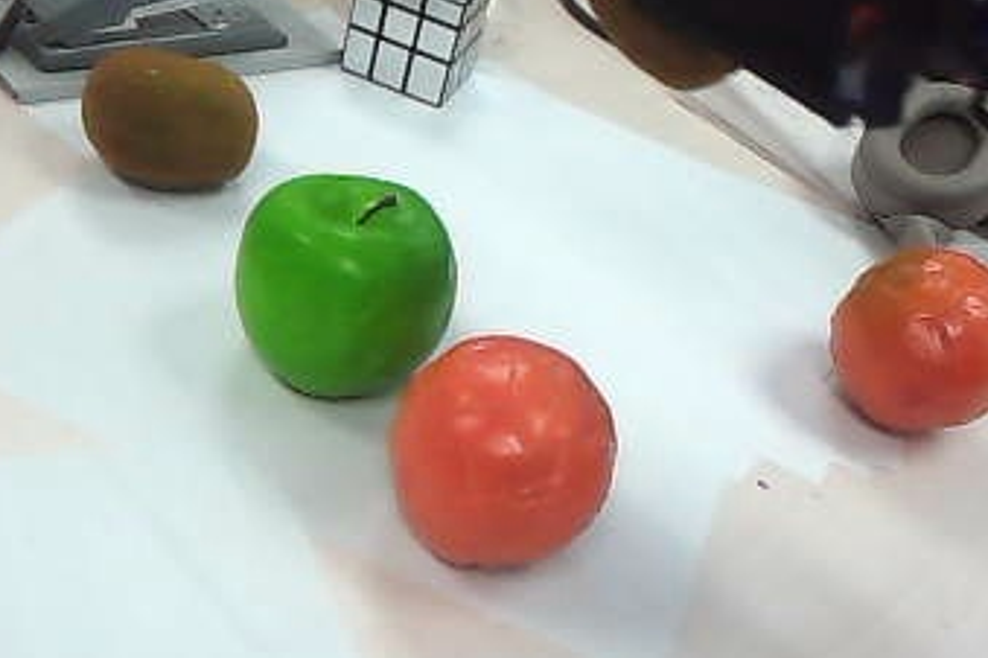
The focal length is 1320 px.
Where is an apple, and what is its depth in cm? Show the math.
Position in the image: (345, 280)
Edges: (346, 176), (346, 397)
Size in pixels = 397 - 176 = 221 px
True size ≈ 8.0 cm
Depth = focal length * true size / size in pixels = 1320 * 8.0 / 221 = 47.8 cm
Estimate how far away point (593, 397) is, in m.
0.427
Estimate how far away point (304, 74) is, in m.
0.680
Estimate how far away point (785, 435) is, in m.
0.552
